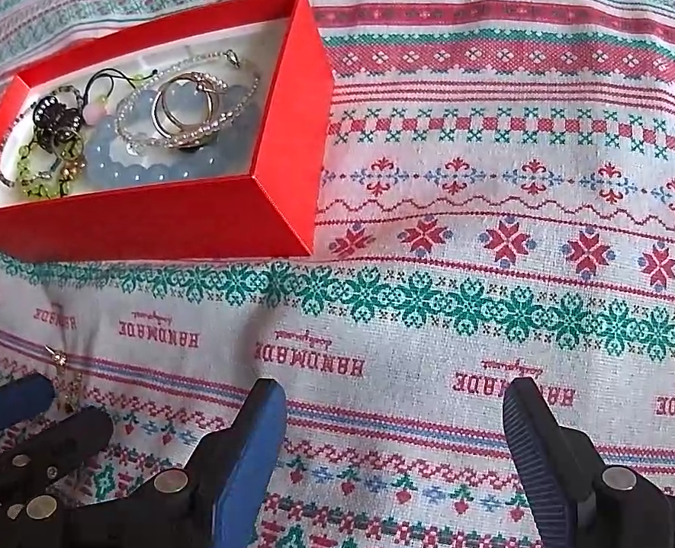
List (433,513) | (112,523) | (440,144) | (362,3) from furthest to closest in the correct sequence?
1. (362,3)
2. (440,144)
3. (433,513)
4. (112,523)

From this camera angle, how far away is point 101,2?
27.6 cm

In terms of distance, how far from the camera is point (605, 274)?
0.141 m

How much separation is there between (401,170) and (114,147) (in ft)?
0.398

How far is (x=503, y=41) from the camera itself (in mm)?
188

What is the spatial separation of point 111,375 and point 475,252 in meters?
0.160

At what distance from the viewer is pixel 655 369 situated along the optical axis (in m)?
0.131

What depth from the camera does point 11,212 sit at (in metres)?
0.163

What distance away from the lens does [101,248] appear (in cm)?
19.1

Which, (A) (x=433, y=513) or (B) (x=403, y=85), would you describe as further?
(B) (x=403, y=85)

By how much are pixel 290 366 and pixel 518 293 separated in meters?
0.083

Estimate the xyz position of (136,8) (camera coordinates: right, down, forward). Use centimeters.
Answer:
(-14.6, -18.1, 26.6)

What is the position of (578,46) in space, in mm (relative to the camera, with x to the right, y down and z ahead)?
(107, -105, 175)

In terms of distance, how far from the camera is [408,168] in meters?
0.183

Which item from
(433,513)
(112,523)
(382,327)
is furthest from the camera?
(382,327)

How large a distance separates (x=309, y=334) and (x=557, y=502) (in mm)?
108

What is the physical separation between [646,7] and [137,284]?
280mm

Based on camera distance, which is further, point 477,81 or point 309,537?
point 477,81

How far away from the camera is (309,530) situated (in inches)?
5.37

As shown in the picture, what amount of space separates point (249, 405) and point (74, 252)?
149 mm

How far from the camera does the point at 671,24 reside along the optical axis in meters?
0.165

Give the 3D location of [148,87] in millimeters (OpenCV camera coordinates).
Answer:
(-87, -83, 188)

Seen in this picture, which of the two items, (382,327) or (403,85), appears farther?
(403,85)
